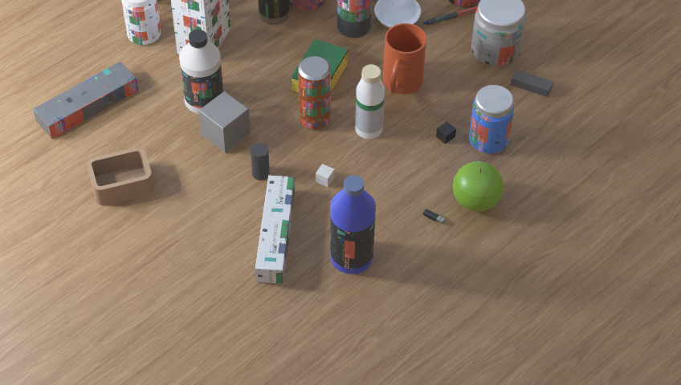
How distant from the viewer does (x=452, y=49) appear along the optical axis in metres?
2.495

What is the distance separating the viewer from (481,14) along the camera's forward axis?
2.402 meters

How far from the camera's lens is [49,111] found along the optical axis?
2.352 meters

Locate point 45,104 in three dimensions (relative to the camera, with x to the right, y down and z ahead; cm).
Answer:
(-49.5, -14.8, 236.2)

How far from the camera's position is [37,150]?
234.6 cm

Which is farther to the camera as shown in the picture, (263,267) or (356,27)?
(356,27)

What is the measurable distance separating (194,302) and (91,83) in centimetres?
46.4

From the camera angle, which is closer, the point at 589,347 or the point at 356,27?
the point at 589,347

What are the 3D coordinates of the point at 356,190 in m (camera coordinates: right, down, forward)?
(0.023, -0.003, 2.064)

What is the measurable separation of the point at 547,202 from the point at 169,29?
748 millimetres

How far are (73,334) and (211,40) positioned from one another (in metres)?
0.599

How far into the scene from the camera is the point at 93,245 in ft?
7.315

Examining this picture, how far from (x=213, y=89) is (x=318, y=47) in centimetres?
21.0

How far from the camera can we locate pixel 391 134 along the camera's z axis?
2.375 metres

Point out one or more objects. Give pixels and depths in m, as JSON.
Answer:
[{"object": "mug", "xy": [404, 58], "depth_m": 2.357}, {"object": "plug", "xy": [434, 216], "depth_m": 2.259}]

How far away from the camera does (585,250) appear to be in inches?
87.95

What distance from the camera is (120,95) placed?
2402 mm

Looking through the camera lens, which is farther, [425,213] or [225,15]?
[225,15]
